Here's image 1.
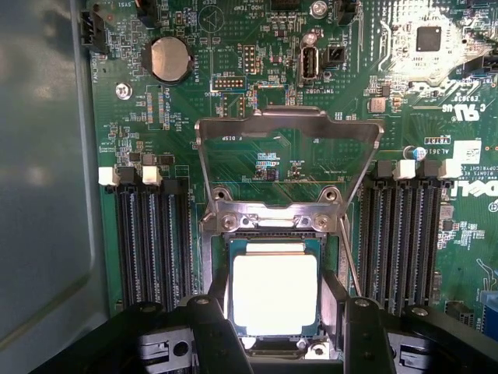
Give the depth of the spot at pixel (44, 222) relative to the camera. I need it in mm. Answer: Looks like 122 mm.
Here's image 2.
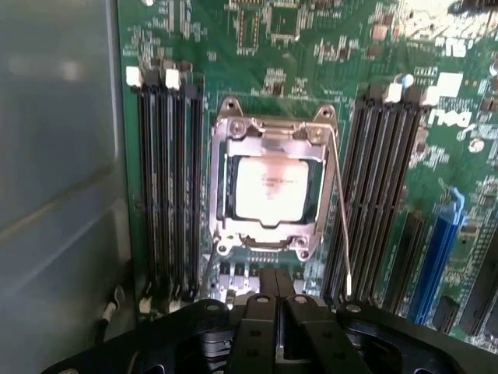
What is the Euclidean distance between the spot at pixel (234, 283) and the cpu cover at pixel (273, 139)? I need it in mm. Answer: Looks like 104 mm.
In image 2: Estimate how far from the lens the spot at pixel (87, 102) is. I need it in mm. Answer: That's 146 mm.
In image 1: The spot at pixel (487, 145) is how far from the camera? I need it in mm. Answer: The camera is 148 mm from the spot at pixel (487, 145).
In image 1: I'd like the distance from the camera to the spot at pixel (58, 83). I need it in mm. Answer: Estimated at 131 mm.
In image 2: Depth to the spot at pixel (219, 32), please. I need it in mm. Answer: Approximately 164 mm.
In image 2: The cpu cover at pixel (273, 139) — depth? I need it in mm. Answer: It's roughly 176 mm from the lens.
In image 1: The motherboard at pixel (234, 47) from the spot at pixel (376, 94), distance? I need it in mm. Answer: I'd say 71 mm.
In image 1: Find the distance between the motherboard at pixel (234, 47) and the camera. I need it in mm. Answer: 145 mm.
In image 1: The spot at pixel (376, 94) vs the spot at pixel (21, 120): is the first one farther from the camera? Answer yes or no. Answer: Yes
